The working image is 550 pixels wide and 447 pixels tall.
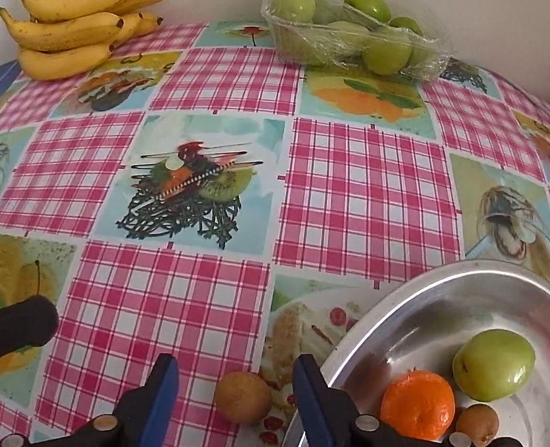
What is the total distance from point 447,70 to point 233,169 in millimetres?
298

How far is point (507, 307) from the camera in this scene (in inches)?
6.11

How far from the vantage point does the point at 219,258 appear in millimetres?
184

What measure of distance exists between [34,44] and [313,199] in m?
0.395

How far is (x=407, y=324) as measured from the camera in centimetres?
14.8

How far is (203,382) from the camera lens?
0.148 m

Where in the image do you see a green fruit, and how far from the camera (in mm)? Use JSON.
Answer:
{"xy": [495, 365], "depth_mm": 122}

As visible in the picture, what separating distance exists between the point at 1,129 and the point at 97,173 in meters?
0.207

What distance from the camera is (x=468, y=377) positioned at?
12.7cm

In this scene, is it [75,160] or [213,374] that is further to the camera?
[75,160]

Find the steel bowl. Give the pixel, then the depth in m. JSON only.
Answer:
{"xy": [489, 270], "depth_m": 0.148}

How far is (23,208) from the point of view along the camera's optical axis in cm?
20.7

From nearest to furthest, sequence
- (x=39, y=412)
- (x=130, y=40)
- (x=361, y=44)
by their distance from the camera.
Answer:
(x=39, y=412), (x=361, y=44), (x=130, y=40)

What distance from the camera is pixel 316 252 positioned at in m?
0.188

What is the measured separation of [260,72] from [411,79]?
148mm

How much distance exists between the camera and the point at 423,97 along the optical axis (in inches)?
10.85

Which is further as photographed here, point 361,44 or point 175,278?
point 361,44

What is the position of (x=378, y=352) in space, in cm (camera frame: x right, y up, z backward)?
(5.2, -6.0, -14.1)

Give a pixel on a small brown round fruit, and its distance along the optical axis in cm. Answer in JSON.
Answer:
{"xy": [244, 398], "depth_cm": 12.4}

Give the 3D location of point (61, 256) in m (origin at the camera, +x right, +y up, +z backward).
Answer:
(-0.144, -0.018, -0.184)
